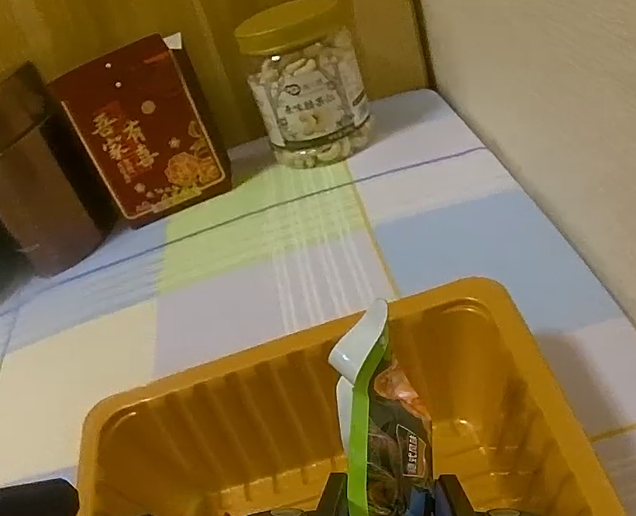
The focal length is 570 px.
From where this photo was taken, how far away is the spot at (142,398)? A rough figure will do.
It's roughly 27 centimeters from the lens.
What's the camera depth reading for the spot at (33,39)? A rough figure will do.
Somewhere near 50 centimeters.
Range to the spot at (476,483)? A rough figure will do.
Its depth is about 25 centimeters.
For my depth test, please say which of the spot at (227,452) and the spot at (10,77) is the farther object.
The spot at (10,77), it's more distant.
Please report the distance between the lens and the spot at (339,156). A rough figure will do.
52 centimeters, roughly.
quick q: the spot at (15,95) under 70 centimeters from the cam? (Y/N)
Y
Q: distance between the spot at (10,77) and the spot at (339,156)? A rough figure will do.
About 31 centimeters.
